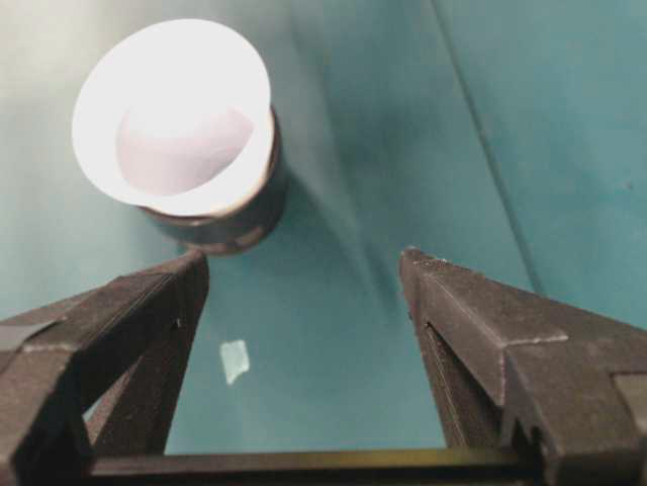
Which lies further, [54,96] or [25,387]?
[54,96]

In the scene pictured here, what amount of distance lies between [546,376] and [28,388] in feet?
0.20

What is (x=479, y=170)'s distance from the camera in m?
0.34

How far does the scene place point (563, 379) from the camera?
79 millimetres

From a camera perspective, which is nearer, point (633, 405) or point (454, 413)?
point (633, 405)

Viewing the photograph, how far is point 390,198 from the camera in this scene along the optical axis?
13.25 inches

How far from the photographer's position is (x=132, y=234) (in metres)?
0.34

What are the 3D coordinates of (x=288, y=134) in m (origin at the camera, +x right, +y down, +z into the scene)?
(-0.016, -0.063, 0.347)

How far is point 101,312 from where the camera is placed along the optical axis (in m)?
0.10

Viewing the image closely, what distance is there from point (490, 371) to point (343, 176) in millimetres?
255

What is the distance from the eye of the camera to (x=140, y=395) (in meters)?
0.12

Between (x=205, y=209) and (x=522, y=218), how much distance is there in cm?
16.3

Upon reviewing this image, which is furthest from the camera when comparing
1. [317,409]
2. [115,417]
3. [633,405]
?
[317,409]

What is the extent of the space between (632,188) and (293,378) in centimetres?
19.6

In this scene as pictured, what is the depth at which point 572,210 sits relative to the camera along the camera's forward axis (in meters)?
0.33

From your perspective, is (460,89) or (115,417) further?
(460,89)

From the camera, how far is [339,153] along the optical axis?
344 millimetres

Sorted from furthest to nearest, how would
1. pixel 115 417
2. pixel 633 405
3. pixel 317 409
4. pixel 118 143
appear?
pixel 317 409 > pixel 118 143 > pixel 115 417 > pixel 633 405

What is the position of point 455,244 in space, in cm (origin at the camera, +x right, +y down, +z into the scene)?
(6.8, -0.4, 32.9)

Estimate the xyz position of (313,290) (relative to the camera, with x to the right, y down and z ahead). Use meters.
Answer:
(-0.003, 0.018, 0.325)

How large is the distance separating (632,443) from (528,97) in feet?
1.01

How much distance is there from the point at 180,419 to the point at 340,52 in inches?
8.23

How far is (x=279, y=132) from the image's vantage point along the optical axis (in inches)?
11.01
